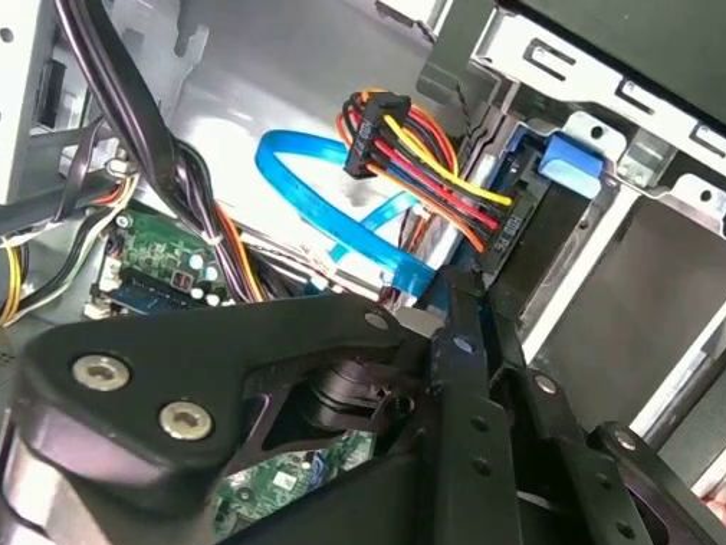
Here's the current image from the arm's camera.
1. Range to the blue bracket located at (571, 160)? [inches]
6.1in
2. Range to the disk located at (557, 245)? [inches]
6.6in
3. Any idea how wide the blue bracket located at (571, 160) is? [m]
0.017m
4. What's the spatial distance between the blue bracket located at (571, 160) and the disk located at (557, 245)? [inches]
1.0in
